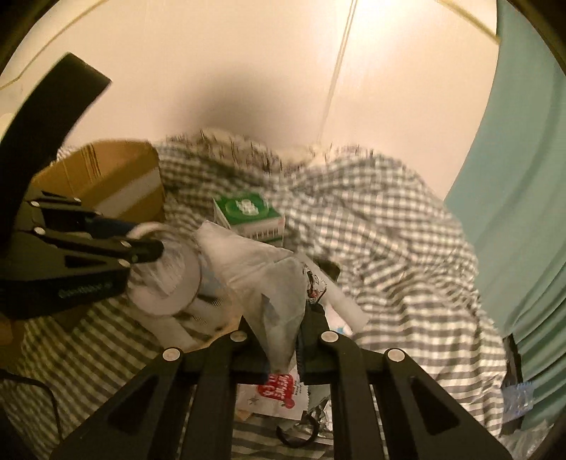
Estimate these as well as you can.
please estimate depth for the surface at <210, 312>
Answer:
23.3 cm.
In the actual world, the surface at <424, 151> is how far from the surface at <380, 106>?
Answer:
14.4 cm.
Looking at this photo, what's the depth of the surface at <266, 125>?
Answer:
40.3 cm.
Taking depth into account, what's the distance between the surface at <398, 224> and the surface at <383, 197>?
Answer:
5.4 cm.
Could you tell me how far apart the surface at <266, 125> and the surface at <210, 312> really are?
Answer:
36.2 cm.
How far does the surface at <208, 104> lie from the point of view of this shot?
Answer:
37.9 cm.
From where this photo was taken, how far away is the surface at <380, 106>?
Answer:
34.2 cm.
